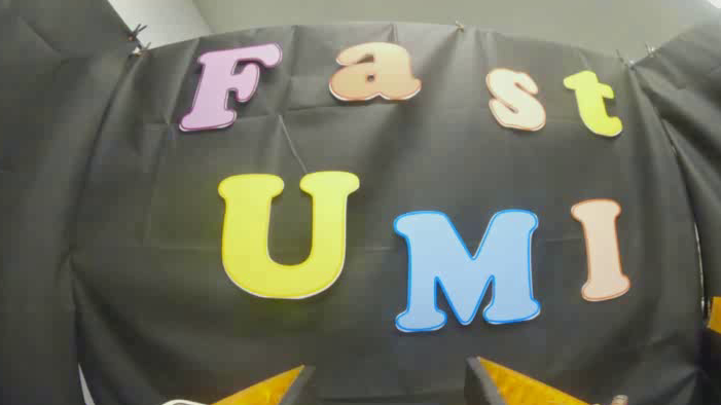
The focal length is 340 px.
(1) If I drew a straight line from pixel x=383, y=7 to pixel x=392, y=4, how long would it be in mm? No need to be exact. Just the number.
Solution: 74
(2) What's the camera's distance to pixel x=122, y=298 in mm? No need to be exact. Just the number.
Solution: 687
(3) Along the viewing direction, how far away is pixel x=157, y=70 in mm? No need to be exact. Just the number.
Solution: 874
